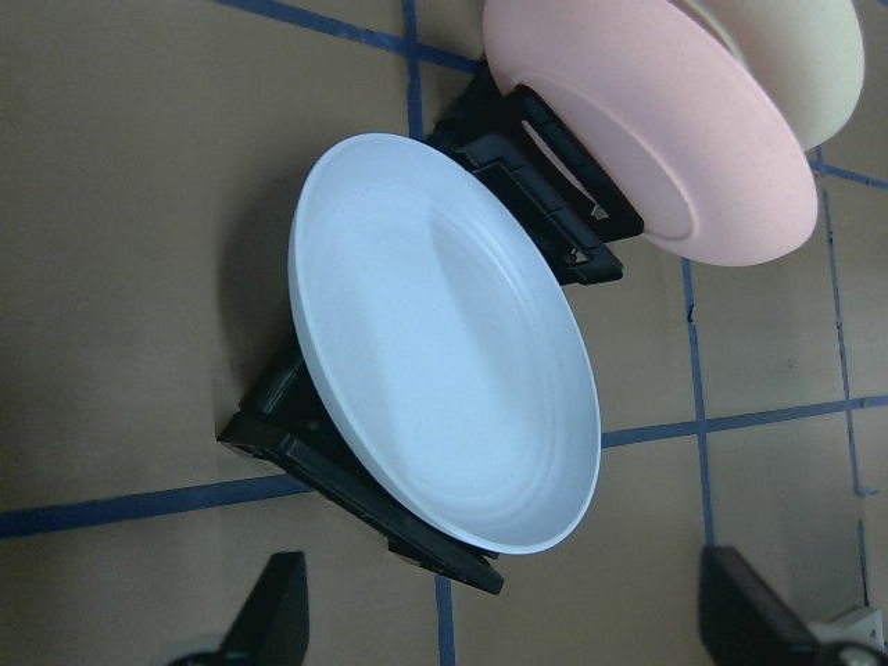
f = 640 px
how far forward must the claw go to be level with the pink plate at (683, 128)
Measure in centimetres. About 11.6 centimetres.
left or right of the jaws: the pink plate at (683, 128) Right.
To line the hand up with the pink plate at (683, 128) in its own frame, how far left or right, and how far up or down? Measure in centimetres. 8.2 centimetres right and 12.9 centimetres up.
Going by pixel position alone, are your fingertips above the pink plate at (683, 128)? No.
